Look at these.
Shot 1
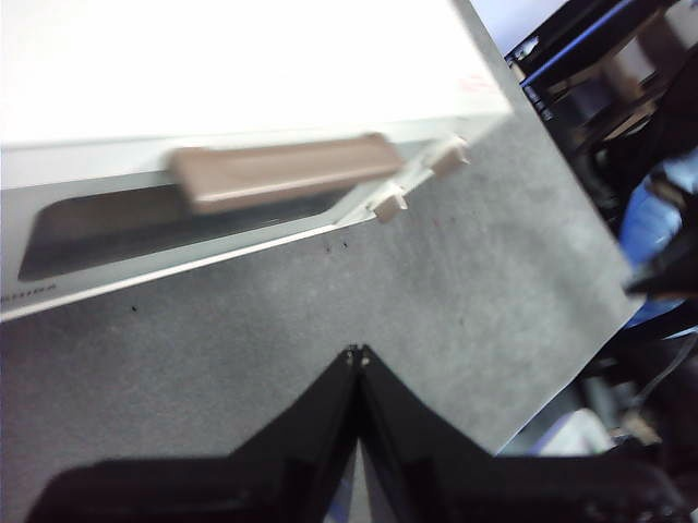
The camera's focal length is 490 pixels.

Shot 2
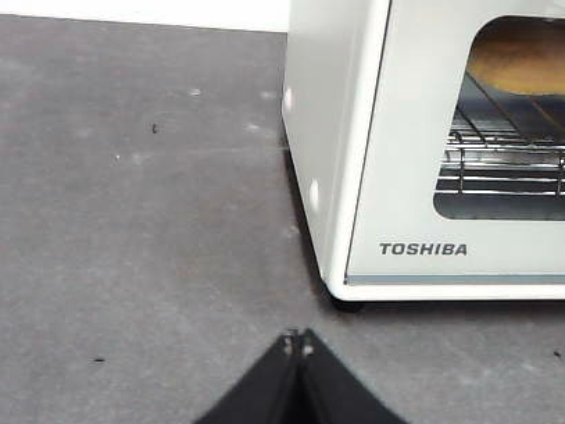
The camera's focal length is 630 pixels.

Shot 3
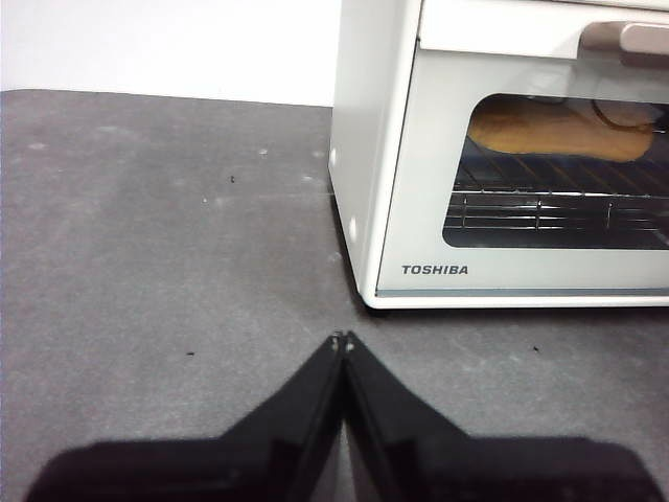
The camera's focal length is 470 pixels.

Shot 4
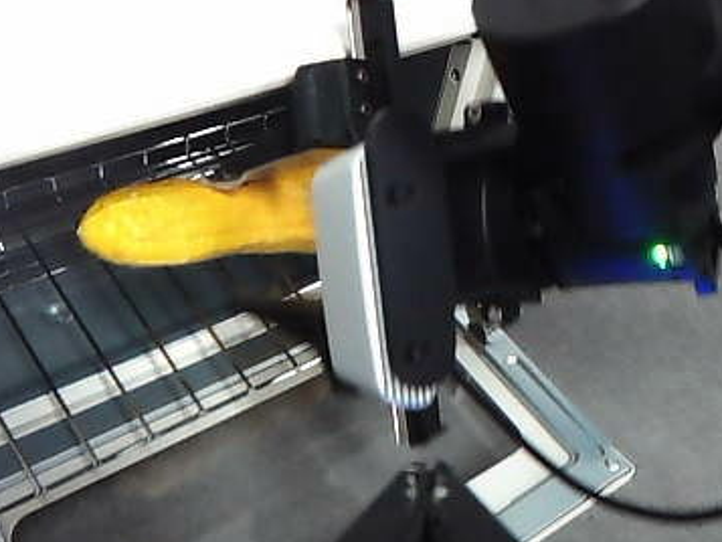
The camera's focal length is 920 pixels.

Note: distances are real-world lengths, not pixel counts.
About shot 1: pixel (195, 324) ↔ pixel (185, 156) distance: 20.4cm.
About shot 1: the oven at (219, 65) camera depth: 21.4cm.
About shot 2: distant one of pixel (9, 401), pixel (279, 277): Pixel (279, 277).
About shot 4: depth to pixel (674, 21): 22.0cm.
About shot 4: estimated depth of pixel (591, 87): 22.9cm.
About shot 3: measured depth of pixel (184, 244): 36.9cm.
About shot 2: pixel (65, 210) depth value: 37.3cm.
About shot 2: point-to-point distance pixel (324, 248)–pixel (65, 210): 17.0cm.
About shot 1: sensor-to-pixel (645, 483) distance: 5.3cm.
